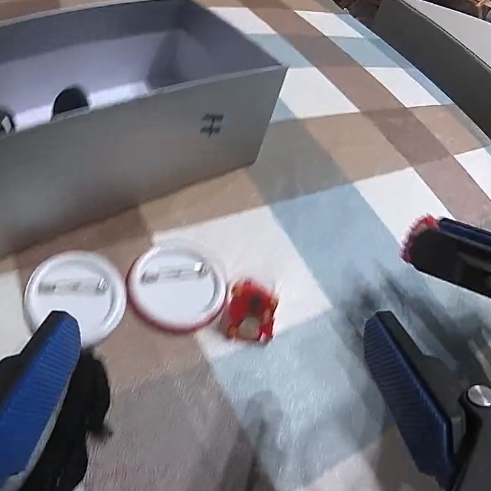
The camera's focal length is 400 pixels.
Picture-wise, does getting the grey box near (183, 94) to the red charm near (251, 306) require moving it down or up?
down
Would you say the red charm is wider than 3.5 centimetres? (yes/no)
no
